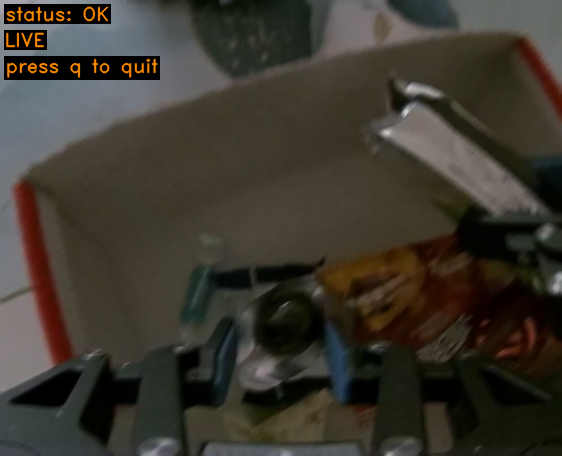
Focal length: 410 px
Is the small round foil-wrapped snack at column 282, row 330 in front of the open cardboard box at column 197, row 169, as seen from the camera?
Yes

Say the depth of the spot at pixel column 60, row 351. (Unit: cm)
The spot at pixel column 60, row 351 sits about 12.9 cm away.

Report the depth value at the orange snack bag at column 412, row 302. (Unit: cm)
19.8 cm, roughly.

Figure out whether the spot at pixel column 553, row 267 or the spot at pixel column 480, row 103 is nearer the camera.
The spot at pixel column 553, row 267 is the nearer one.

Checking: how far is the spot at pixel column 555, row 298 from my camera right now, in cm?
Estimated at 8.3 cm.

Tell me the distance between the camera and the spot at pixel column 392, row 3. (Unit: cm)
32.6 cm, roughly.

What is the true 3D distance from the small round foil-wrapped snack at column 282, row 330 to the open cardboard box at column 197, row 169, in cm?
Roughly 10.6 cm.

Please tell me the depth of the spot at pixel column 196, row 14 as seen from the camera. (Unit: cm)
About 30.6 cm from the camera.

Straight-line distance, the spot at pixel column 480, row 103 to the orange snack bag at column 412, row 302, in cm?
~15.6 cm

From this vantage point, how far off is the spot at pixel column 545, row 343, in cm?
It's 17.9 cm away.

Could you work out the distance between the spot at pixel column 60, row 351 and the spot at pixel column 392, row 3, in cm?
I get 36.4 cm.

